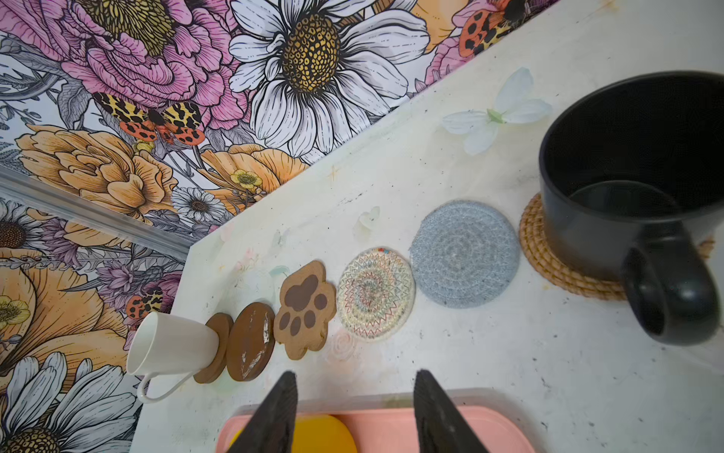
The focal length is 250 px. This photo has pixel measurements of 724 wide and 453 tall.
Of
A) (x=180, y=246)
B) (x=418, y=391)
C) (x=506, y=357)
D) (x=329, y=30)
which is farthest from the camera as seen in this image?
(x=180, y=246)

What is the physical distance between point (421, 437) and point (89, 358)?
0.77 m

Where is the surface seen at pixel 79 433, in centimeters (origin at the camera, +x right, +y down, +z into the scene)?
(-54.6, 35.8, 50.0)

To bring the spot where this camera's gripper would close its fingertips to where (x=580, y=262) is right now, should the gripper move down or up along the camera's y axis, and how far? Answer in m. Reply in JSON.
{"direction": "up", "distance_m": 0.036}

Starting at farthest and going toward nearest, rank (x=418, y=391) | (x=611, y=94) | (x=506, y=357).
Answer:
(x=506, y=357) → (x=611, y=94) → (x=418, y=391)

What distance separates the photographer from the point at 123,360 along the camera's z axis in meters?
0.58

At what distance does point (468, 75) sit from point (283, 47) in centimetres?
26.0

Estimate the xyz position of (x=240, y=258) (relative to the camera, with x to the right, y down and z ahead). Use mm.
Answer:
(-236, 36, 526)

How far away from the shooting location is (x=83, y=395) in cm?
52.0

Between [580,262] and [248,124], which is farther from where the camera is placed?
[248,124]

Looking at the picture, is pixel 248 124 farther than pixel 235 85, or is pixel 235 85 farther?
pixel 248 124

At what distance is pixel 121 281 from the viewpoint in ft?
2.06

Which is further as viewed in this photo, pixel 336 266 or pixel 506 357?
pixel 336 266

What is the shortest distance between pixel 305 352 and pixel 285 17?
0.41 meters

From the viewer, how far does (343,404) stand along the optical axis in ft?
0.90

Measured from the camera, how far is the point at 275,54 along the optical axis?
1.197ft

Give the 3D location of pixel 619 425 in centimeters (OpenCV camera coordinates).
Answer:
(17.0, 11.0, 16.1)

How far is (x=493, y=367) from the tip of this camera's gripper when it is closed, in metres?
0.17

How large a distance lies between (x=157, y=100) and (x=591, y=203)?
0.58 m

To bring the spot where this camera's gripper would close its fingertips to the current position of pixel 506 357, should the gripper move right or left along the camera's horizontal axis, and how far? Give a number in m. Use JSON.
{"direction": "right", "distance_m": 0.126}

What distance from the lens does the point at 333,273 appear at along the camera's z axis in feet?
1.17

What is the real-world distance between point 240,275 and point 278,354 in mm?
203

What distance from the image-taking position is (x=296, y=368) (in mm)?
331

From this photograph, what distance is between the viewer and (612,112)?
0.493ft

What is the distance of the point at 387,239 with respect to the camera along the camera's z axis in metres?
0.32

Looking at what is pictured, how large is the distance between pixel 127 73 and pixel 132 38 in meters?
0.06

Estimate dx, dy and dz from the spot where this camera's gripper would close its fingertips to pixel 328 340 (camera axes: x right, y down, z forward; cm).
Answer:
(-3.2, 6.8, 22.5)
